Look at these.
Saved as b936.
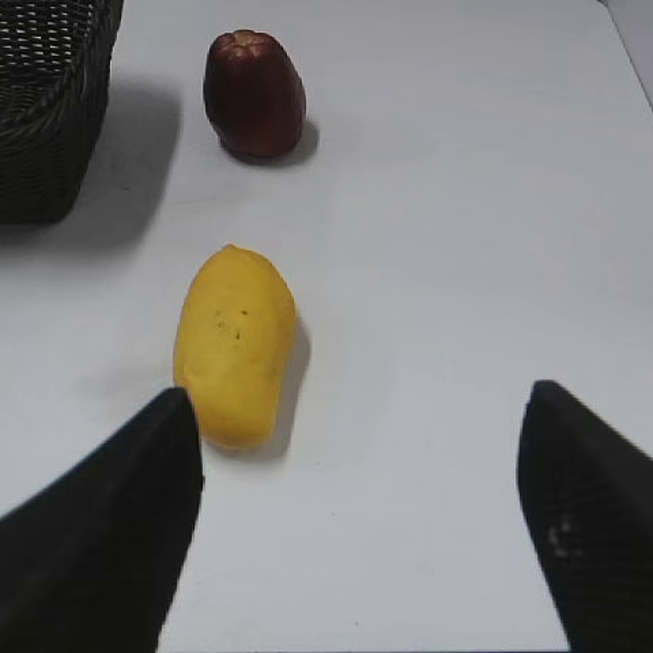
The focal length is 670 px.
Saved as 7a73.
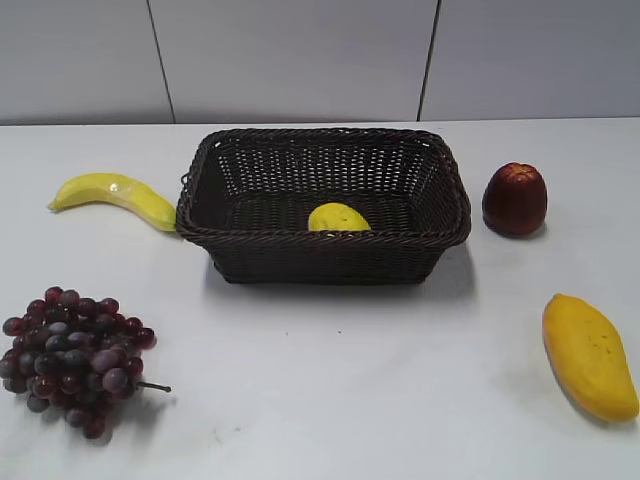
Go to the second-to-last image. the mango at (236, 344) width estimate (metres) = 0.062
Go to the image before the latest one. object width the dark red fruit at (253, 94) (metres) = 0.073
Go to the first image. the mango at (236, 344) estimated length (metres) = 0.109
